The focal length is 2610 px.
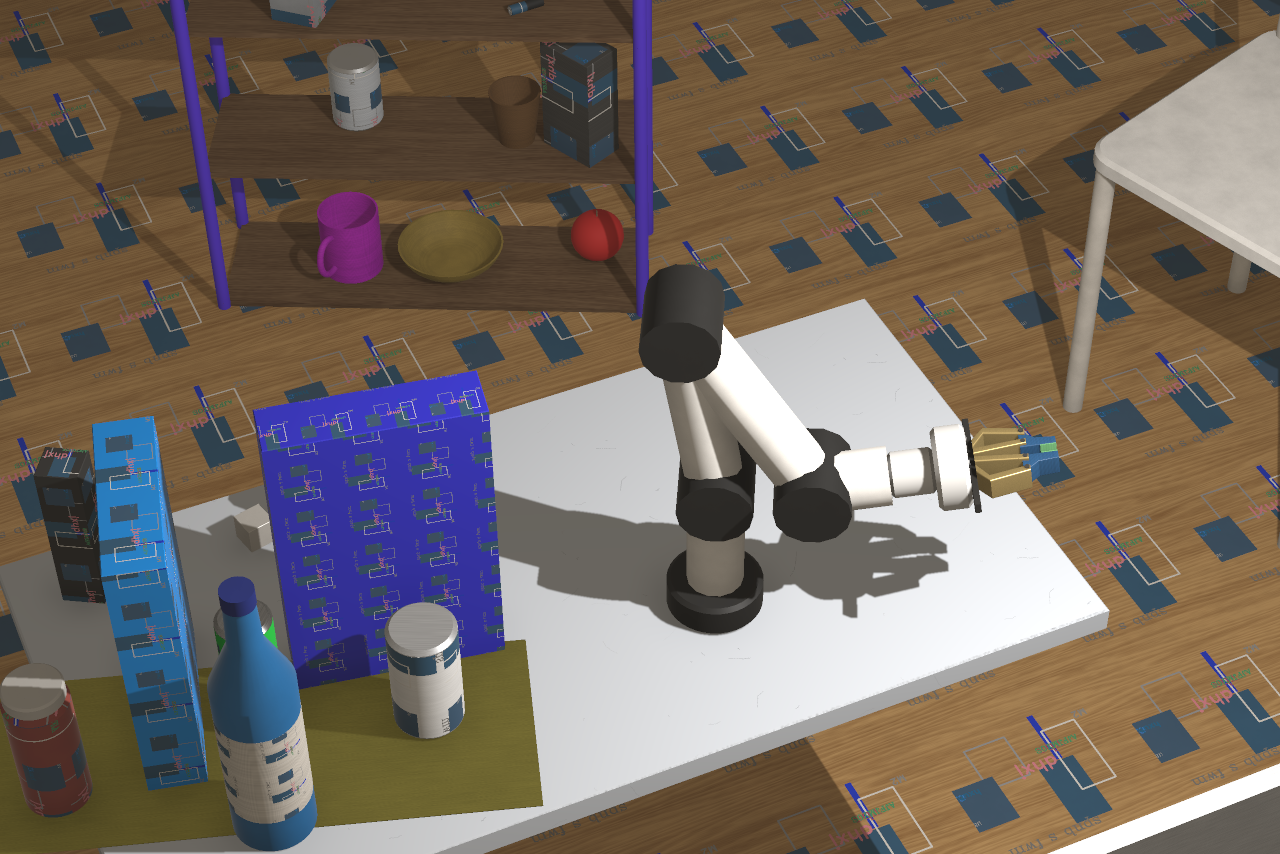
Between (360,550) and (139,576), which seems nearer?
(139,576)

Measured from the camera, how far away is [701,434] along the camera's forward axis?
7.684 feet

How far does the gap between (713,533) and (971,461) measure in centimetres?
24.6

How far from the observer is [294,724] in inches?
87.77

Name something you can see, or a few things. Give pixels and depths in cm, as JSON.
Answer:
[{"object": "cube", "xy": [253, 528], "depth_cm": 256.8}, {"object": "box", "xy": [148, 602], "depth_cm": 220.2}]

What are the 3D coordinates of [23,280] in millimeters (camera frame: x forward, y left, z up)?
(3971, 938, 223)

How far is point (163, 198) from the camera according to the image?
4.112 metres

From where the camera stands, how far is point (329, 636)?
2.414 metres

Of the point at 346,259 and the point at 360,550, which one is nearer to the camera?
the point at 360,550

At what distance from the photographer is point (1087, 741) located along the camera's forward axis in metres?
3.301

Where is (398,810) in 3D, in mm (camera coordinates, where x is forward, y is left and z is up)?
(2349, 217, -345)

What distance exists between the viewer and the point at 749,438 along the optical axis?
2.329 m

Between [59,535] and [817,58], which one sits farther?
[817,58]

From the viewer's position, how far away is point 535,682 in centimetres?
245.8

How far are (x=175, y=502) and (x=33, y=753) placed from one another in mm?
1363

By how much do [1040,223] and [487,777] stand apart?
1.943m

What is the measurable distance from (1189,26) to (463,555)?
2447 millimetres

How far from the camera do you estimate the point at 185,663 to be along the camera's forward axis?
89.34 inches
